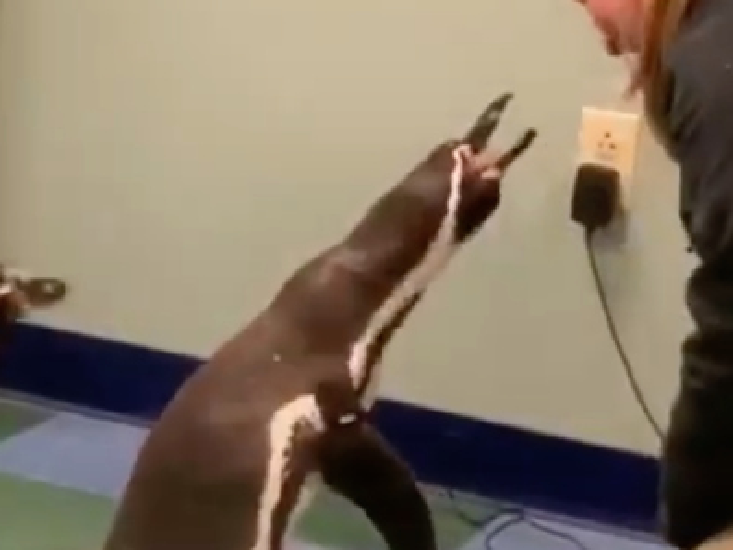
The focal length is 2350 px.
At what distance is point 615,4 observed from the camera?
7.10 feet

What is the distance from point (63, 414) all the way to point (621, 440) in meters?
0.78

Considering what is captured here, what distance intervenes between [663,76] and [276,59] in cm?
108

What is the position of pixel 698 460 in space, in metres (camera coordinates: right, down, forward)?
(0.29, 0.16, 2.11)

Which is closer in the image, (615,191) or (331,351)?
(331,351)

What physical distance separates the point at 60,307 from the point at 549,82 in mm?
754

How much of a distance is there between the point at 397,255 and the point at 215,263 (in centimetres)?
82

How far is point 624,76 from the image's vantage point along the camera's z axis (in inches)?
114

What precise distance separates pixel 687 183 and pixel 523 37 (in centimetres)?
95

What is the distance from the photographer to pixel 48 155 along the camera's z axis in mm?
3212

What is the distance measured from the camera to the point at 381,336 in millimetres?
2372

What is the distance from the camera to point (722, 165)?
1990 mm

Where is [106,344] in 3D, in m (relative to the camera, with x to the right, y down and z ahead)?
(-0.36, 0.10, 3.23)

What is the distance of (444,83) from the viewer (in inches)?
118

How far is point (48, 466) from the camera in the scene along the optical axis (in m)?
3.04

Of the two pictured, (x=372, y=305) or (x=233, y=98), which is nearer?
(x=372, y=305)

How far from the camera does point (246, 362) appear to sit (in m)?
2.32

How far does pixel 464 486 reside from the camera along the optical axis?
3076mm

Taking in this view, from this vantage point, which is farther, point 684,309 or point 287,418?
point 684,309

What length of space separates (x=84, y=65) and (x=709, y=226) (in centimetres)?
137

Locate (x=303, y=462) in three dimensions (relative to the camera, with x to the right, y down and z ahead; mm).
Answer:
(-61, 182, 2281)
